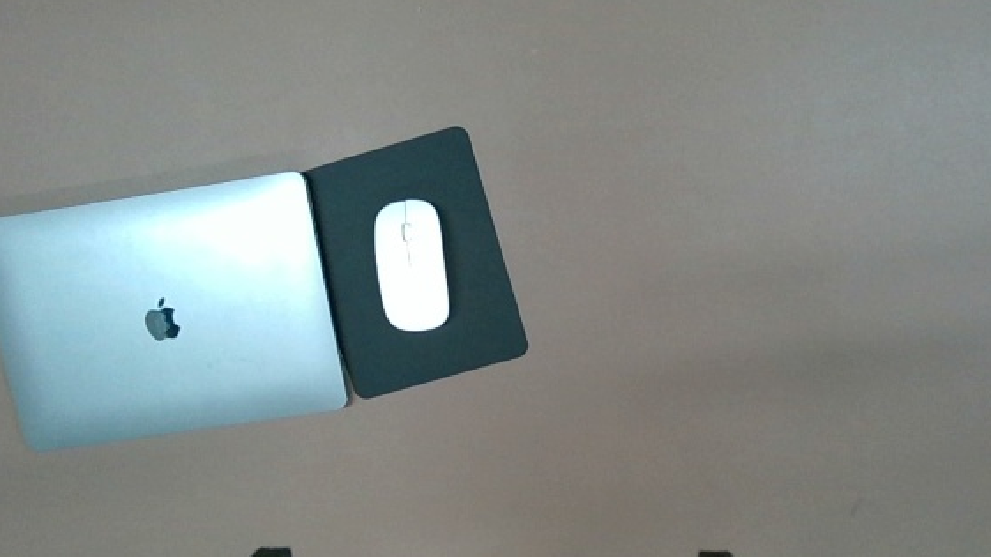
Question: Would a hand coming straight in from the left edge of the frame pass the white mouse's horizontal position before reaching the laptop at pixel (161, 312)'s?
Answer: No.

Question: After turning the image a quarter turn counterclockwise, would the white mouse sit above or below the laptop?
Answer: Above.

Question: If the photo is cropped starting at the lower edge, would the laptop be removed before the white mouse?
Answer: Yes.

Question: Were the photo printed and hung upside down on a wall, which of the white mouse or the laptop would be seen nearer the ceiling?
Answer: The laptop.

